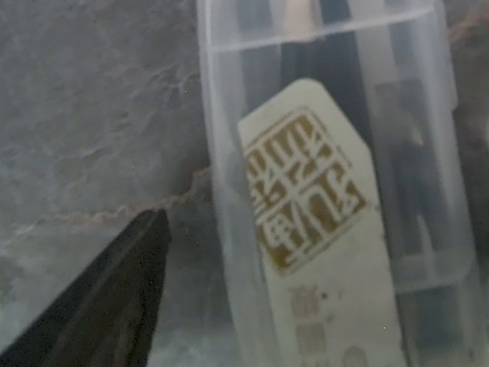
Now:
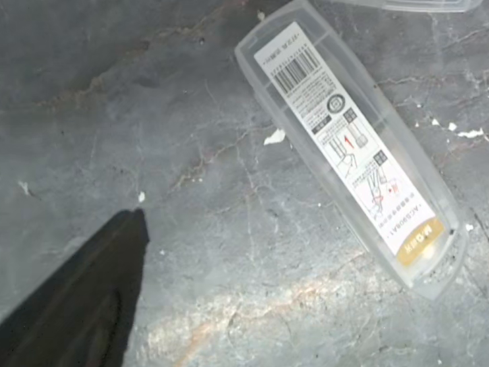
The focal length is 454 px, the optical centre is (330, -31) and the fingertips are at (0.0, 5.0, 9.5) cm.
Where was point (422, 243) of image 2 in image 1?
out of view
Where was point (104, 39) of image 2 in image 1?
[213, 89]
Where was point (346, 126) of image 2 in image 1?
out of view
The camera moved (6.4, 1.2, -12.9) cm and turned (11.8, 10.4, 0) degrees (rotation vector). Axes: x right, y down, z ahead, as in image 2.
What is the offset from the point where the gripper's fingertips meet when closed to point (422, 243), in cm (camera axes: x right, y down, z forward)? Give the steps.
Same point in image 1: out of view, so can't triangulate
Depth ≈ 20.2 cm
Right of the camera ≈ 4.1 cm
Down from the camera ≈ 11.4 cm
Offset = (right, down, depth) − fingertips = (4.1, 11.4, 20.2) − (0.0, 5.0, 9.5) = (4.1, 6.4, 10.7) cm
Would closing now pinch that exact spot? no
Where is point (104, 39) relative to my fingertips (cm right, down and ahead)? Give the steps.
Same point in image 1: (213, 89)
Lens distortion: small
With the camera's turn undone = (213, 89) rotated by (-11.8, -10.4, 0) degrees = (105, 210)
Parallax in y = 210 − 39 = 171 px
Pixels from centre = 210 − (-31) = 241 px
Depth = (focal length × move down − pixels from centre × move ahead) / parallax = (454 × 1.2 − 241 × (-12.9)) / 171 = (544.8 − (-3108.9)) / 171 = 3653.7 / 171 = 21.4 cm
Right of the camera ≈ -10.6 cm
Down from the camera ≈ 3.1 cm
Offset = (right, down, depth) − fingertips = (-10.6, 3.1, 21.4) − (0.0, 5.0, 9.5) = (-10.6, -1.9, 11.9) cm
Would closing now pinch that exact spot? no
